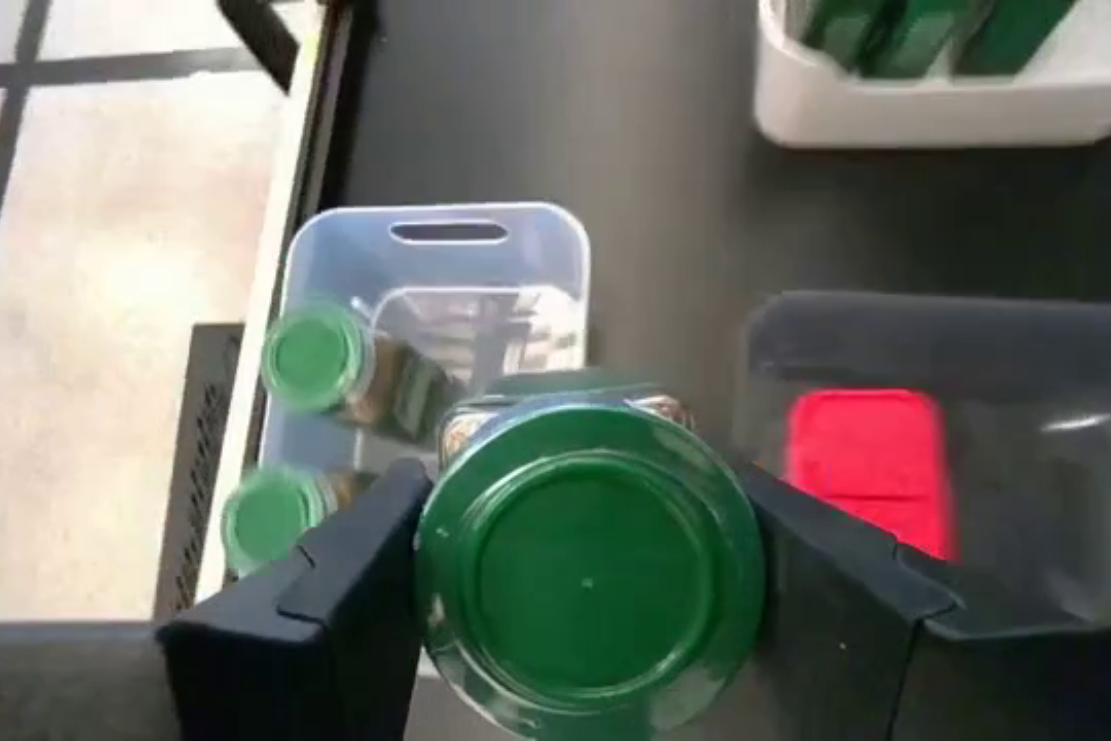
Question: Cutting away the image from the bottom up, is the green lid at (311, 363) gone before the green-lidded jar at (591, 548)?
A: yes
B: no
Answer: B

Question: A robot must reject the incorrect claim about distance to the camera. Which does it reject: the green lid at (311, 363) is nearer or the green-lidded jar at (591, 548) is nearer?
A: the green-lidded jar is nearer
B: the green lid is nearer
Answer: B

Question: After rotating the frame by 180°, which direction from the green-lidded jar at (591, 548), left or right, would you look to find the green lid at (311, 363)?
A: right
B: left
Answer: A

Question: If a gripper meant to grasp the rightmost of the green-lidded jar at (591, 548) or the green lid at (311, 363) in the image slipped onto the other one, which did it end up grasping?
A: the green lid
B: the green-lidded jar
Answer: A

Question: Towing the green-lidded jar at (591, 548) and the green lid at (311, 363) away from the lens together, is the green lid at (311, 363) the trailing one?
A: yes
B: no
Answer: B

